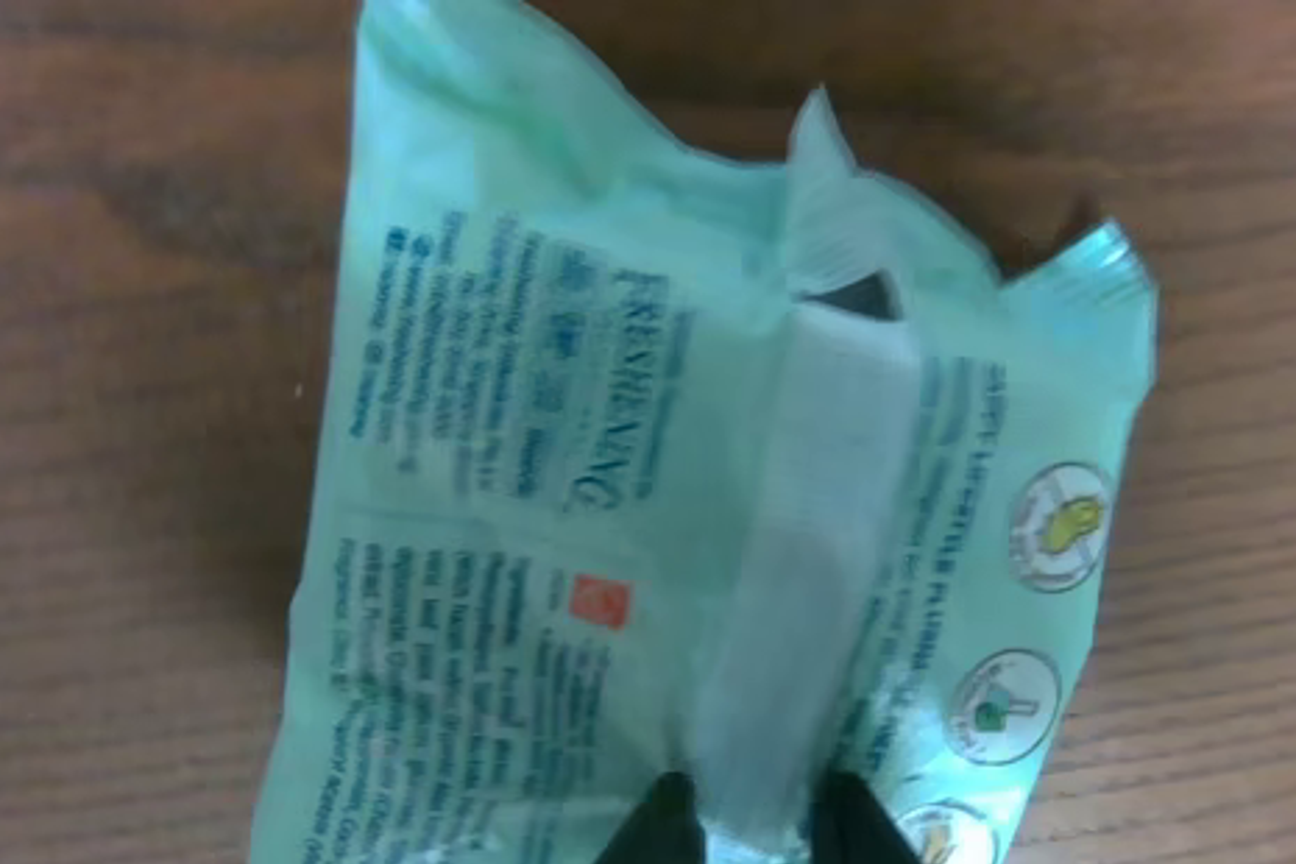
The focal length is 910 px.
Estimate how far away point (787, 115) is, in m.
0.10
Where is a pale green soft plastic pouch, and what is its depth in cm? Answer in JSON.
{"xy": [726, 441], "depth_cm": 9.2}
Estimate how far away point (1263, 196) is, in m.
0.10
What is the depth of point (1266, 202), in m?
0.10
